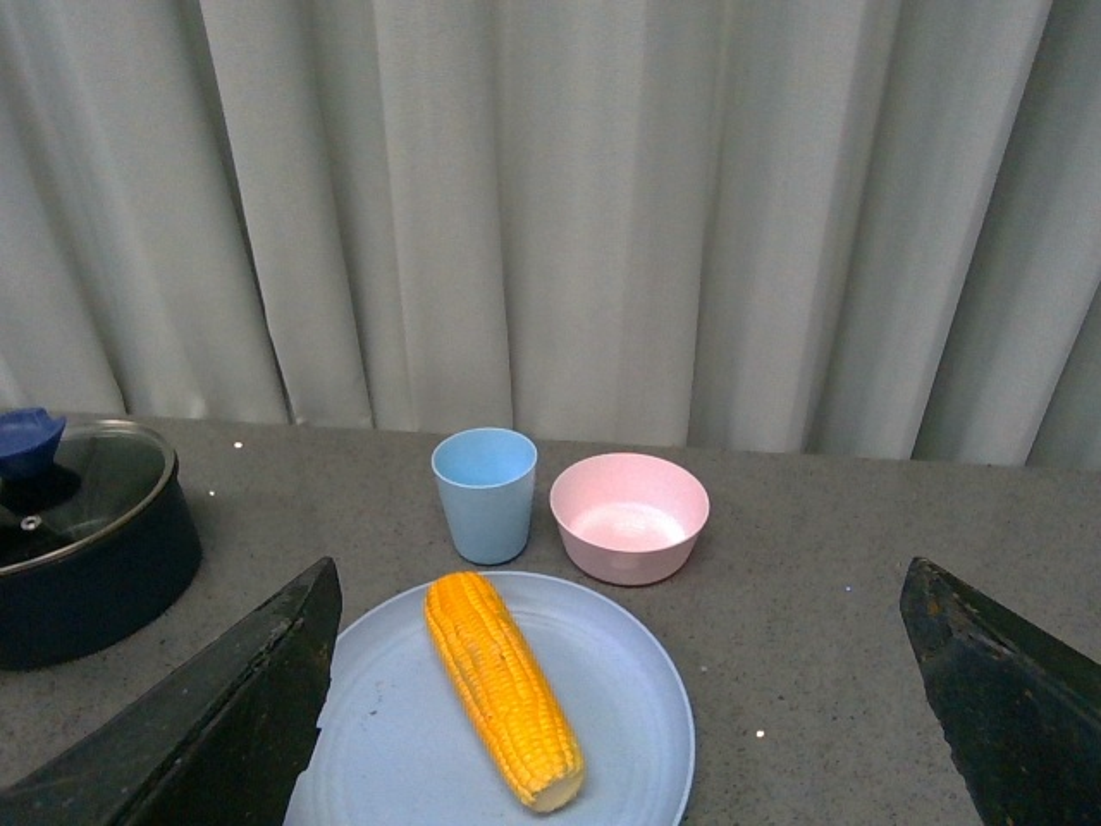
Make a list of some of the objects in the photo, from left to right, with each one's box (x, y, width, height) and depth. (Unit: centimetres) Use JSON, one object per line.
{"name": "black pot", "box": [0, 422, 201, 247], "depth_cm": 42.3}
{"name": "gray curtain", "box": [0, 0, 1101, 468], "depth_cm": 59.5}
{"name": "light blue plate", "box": [286, 571, 409, 255], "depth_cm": 38.6}
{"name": "yellow corn cob", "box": [423, 571, 162, 241], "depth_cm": 37.6}
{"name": "light blue cup", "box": [432, 427, 105, 137], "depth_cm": 54.8}
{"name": "pink bowl", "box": [549, 453, 160, 132], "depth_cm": 56.3}

